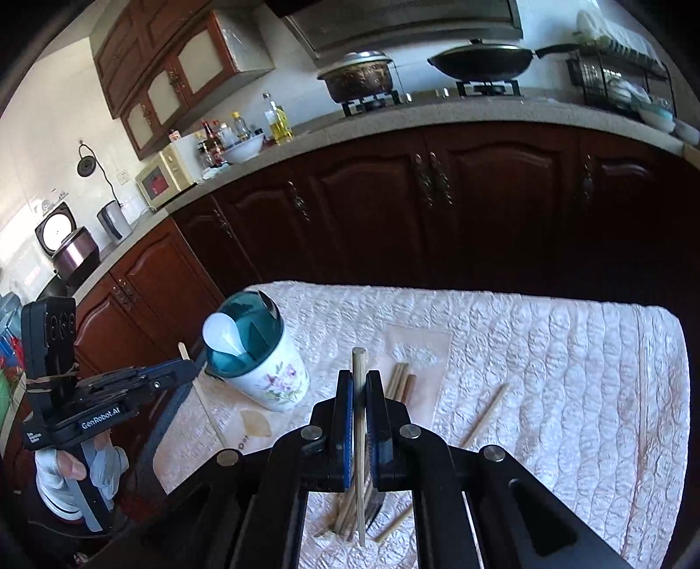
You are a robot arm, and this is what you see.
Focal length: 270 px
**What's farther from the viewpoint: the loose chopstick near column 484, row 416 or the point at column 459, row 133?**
point at column 459, row 133

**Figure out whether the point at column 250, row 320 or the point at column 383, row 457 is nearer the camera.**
point at column 383, row 457

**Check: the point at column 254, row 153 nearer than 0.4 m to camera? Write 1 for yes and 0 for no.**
0

